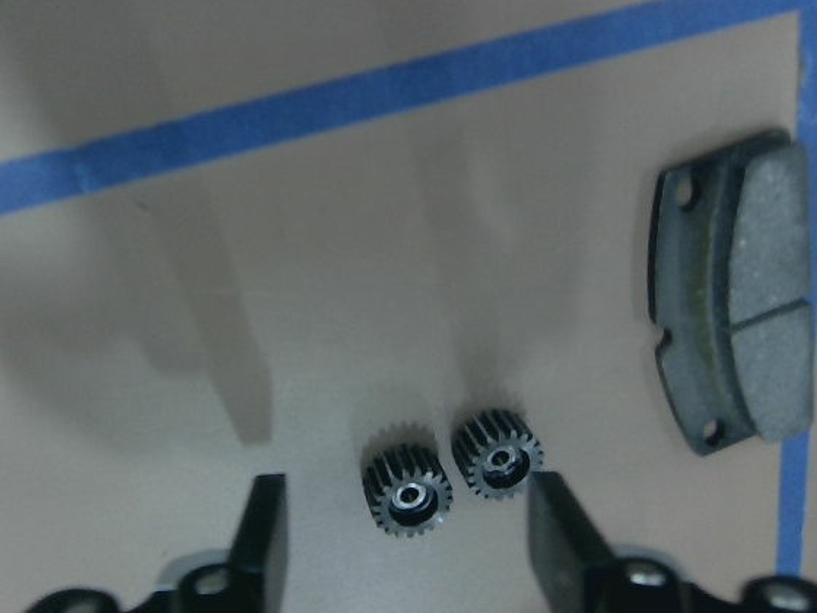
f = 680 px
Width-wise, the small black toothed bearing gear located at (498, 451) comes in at 2.1 cm.
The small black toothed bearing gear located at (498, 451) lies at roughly 17.7 cm from the camera.
